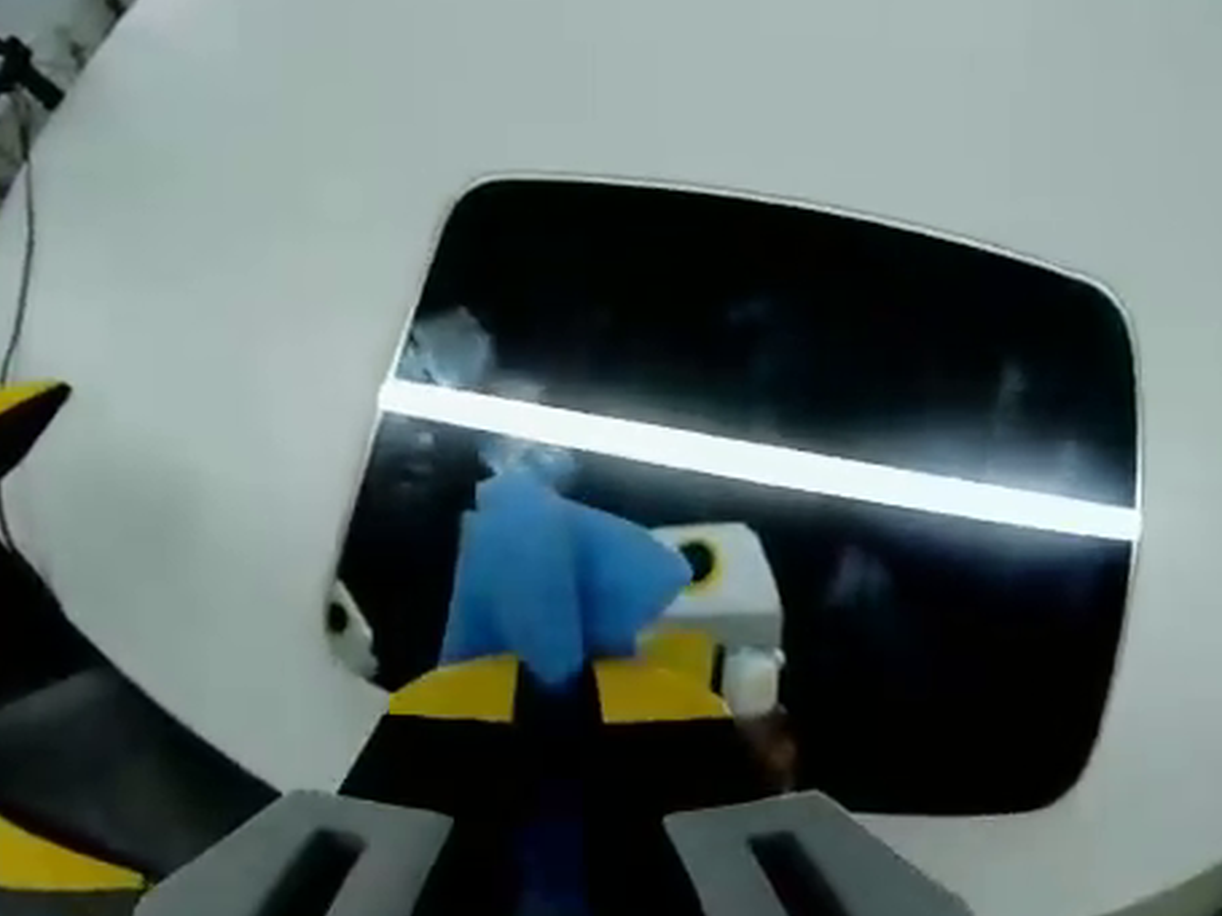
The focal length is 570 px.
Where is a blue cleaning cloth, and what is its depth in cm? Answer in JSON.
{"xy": [559, 581], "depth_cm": 10.8}
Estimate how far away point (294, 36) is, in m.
0.268
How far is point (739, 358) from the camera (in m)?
0.143
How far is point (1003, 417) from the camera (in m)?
0.116
